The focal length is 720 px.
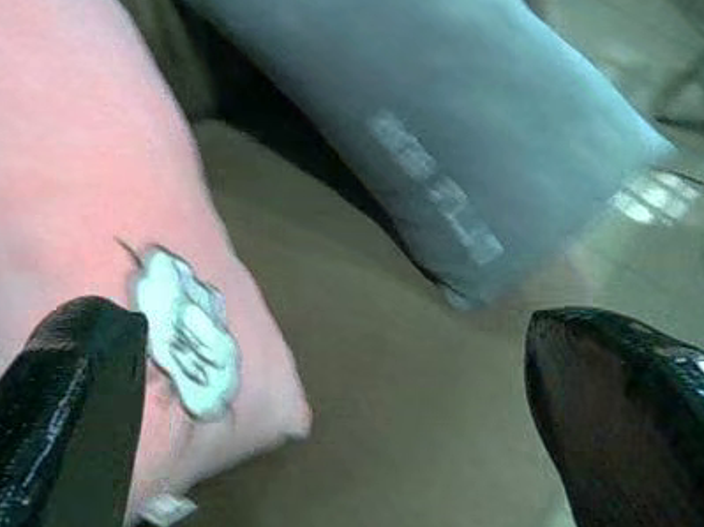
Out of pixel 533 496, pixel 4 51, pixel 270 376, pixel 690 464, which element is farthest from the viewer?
pixel 533 496

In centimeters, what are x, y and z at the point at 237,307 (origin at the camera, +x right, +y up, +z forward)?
(-6.5, -2.5, 40.1)

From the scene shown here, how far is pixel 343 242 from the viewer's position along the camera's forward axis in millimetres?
616

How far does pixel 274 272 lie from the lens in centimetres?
57.0

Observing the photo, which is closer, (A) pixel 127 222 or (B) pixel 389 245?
(A) pixel 127 222

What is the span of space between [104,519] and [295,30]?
563 millimetres

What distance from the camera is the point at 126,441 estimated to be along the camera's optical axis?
3.60 inches

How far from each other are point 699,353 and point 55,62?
13.92 inches

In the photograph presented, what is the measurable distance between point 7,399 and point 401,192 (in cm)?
54.8

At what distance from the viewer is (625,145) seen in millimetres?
617

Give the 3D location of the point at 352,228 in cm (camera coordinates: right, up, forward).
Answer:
(-0.1, 3.0, 63.2)

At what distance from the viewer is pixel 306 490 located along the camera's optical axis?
0.456 metres

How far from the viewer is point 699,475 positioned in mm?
69

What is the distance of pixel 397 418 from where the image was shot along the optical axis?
509 mm

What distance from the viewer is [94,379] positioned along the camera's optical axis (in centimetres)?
7.2

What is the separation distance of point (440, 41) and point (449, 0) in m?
0.033

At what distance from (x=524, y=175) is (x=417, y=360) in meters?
0.172

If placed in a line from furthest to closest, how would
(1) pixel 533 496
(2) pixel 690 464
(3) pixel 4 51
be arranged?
(1) pixel 533 496, (3) pixel 4 51, (2) pixel 690 464

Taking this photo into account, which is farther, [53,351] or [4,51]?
[4,51]

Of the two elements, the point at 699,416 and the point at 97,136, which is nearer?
the point at 699,416

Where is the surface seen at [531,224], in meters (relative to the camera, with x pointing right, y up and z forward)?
(0.141, 0.030, 0.588)

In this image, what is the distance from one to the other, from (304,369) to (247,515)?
113mm

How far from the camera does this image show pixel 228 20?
622 millimetres
